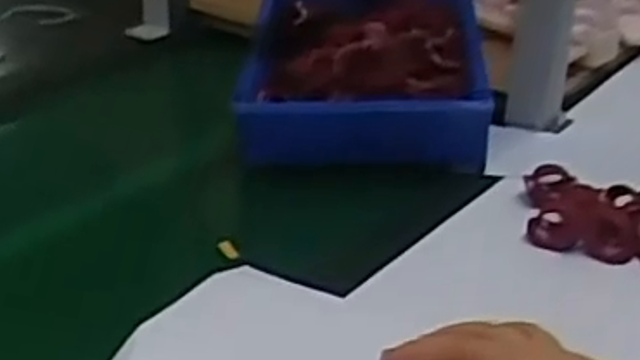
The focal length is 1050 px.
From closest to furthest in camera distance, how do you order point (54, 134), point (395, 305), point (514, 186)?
point (395, 305)
point (514, 186)
point (54, 134)

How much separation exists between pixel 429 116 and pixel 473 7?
0.942 feet

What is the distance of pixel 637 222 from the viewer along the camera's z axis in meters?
0.743

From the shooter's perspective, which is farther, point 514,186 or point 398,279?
point 514,186

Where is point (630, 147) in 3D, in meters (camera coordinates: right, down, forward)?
(0.276, -0.028, 0.943)

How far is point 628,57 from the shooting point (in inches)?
41.68

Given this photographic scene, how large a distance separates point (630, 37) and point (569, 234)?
1.305ft

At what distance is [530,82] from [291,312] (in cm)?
34.8

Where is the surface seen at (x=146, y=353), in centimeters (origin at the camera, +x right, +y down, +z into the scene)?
(-10.2, 10.2, 60.8)

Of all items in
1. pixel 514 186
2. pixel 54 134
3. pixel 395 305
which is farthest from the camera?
pixel 54 134

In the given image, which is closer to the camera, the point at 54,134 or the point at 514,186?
the point at 514,186

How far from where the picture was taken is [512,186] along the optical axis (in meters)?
0.812

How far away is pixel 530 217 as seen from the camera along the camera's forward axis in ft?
2.509

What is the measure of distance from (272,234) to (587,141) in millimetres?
298

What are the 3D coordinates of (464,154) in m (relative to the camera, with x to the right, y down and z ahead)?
(0.114, -0.020, 0.832)

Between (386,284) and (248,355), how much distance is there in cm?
11.2

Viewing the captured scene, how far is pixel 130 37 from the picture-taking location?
109.1 centimetres

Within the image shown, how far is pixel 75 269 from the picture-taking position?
2.480 ft

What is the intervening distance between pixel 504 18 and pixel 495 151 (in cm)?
24.5

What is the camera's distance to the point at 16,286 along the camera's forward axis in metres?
0.730

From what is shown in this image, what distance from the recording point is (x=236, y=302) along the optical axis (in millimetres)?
662

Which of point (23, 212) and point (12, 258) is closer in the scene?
point (12, 258)

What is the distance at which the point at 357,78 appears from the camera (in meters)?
0.878
